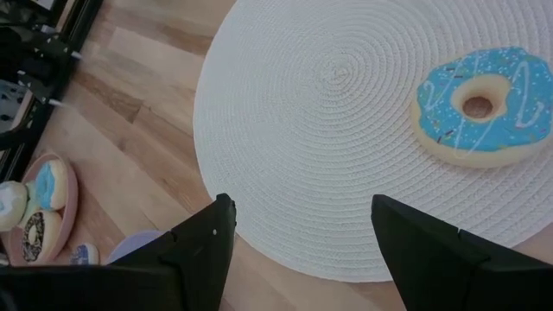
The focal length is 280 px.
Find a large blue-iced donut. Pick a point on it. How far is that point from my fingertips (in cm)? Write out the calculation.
Where the fingertips would meet: pixel (305, 204), depth ≈ 10.9 cm
Large blue-iced donut: pixel (498, 79), depth ≈ 17.4 cm
Forward = object depth - fingertip depth = 17.4 - 10.9 = 6.5 cm
Right of the fingertips ≈ 12.7 cm
Down from the fingertips ≈ -6.7 cm
Straight-line distance = sqrt(forward^2 + right^2 + down^2) = sqrt(6.5^2 + 12.7^2 + (-6.7)^2) = 15.8 cm
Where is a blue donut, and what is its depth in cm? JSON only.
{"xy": [519, 128], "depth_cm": 16.2}
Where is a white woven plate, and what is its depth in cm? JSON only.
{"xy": [317, 66], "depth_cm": 27.8}
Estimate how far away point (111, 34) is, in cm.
52.7
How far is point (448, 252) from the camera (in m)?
0.066
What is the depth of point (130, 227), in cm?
37.6
